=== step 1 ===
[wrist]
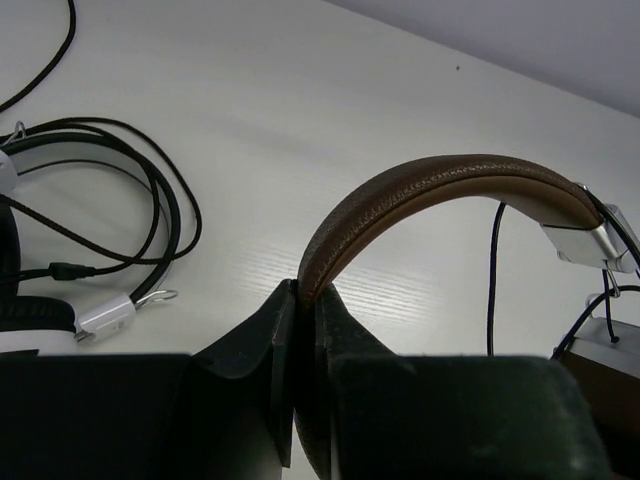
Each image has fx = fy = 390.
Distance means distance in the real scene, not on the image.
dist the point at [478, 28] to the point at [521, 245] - 11 inches.
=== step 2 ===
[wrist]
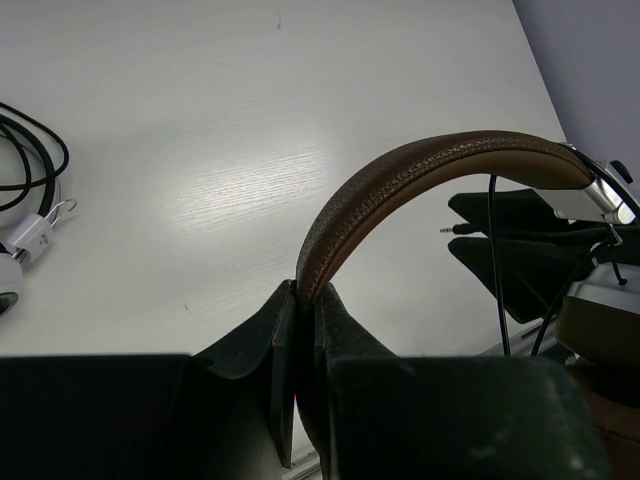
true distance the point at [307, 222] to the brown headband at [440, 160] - 14 inches.
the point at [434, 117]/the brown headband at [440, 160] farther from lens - The point at [434, 117].
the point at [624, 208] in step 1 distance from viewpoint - 20 inches.
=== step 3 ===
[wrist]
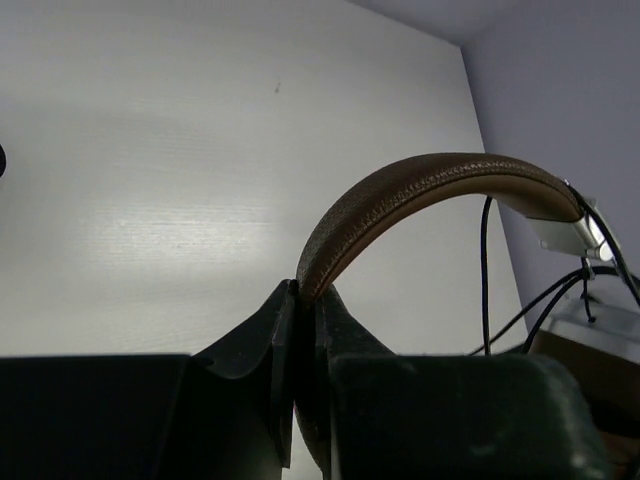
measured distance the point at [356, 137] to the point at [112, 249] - 14 inches.
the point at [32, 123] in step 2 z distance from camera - 16 inches.
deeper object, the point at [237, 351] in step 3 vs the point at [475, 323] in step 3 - The point at [475, 323] in step 3.
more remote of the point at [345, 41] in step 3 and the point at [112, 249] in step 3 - The point at [345, 41] in step 3.
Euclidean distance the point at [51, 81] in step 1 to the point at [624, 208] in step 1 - 26 inches.
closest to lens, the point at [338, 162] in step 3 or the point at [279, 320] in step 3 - The point at [279, 320] in step 3.
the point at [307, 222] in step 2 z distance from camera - 19 inches.
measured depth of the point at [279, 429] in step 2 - 3 inches.
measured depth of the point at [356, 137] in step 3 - 22 inches.
